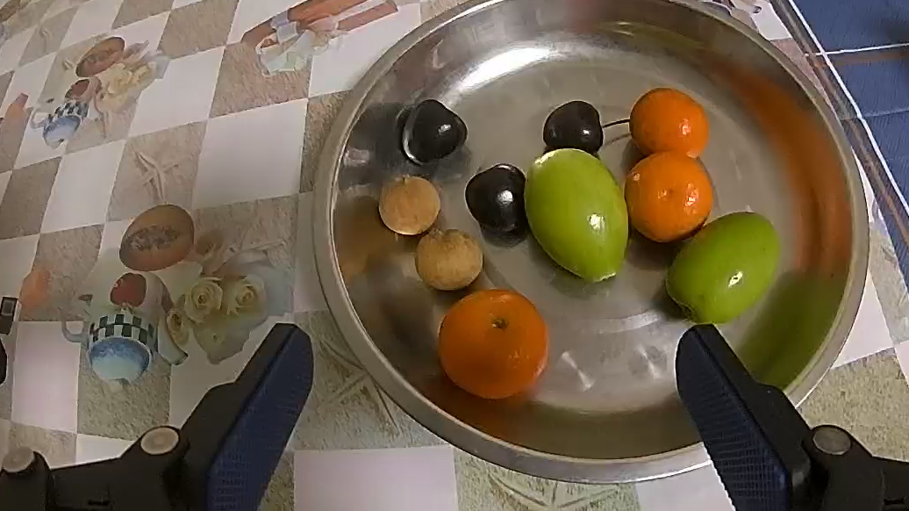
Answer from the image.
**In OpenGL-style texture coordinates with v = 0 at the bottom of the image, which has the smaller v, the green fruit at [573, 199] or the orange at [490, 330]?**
The orange.

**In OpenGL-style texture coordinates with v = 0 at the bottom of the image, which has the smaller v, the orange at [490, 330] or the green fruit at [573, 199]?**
The orange.

